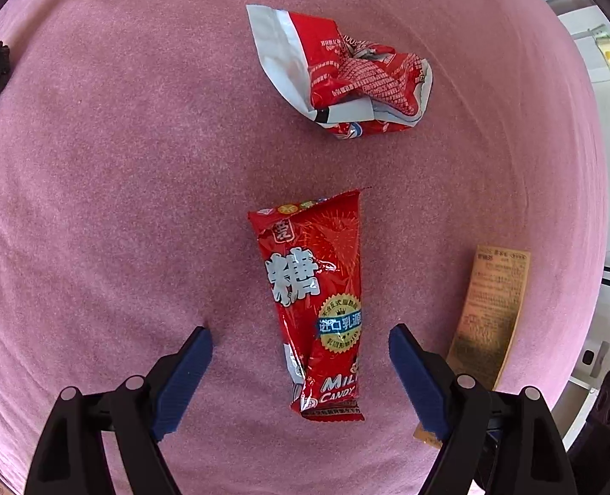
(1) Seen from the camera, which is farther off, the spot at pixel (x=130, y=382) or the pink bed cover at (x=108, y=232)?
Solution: pink bed cover at (x=108, y=232)
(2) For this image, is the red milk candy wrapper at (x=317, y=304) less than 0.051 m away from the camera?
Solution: No
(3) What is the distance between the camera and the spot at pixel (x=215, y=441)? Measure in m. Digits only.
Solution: 0.107
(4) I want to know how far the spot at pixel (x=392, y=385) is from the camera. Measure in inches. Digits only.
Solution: 5.0
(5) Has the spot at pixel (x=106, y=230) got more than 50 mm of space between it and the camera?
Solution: Yes
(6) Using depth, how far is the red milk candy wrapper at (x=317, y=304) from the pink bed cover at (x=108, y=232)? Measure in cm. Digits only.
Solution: 9.3
